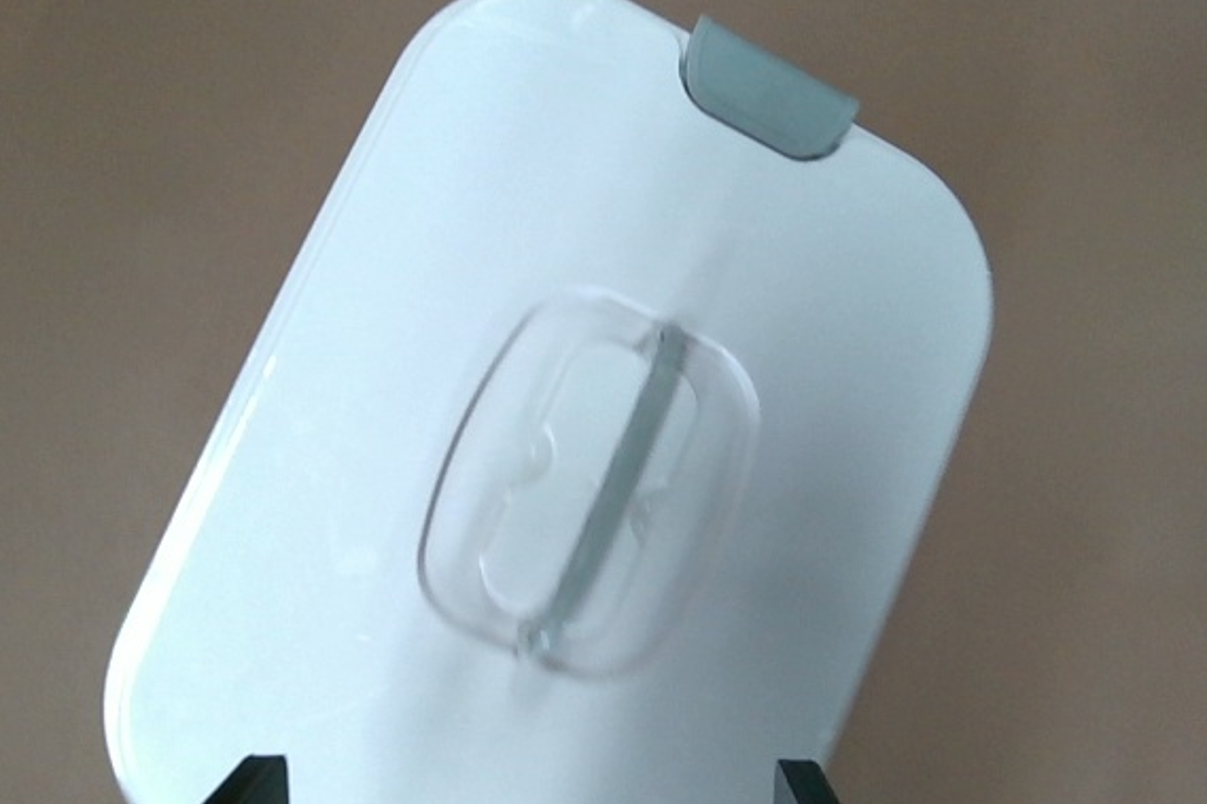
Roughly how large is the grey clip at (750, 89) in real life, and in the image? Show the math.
Real span ≈ 6.4 cm
Opposite edges: (685, 53), (841, 139)
Span in pixels = √((841 - 685)² + (139 - 53)²) = 178 px
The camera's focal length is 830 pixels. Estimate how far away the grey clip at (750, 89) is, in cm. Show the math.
Distance = focal length · real span / span in pixels = 830 · 6.4 / 178 = 29.8 cm
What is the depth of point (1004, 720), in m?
0.32
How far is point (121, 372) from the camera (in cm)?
27.4
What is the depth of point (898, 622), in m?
0.31
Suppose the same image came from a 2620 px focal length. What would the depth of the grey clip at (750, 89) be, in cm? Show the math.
Distance = focal length · real span / span in pixels = 2620 · 6.4 / 178 = 94.2 cm
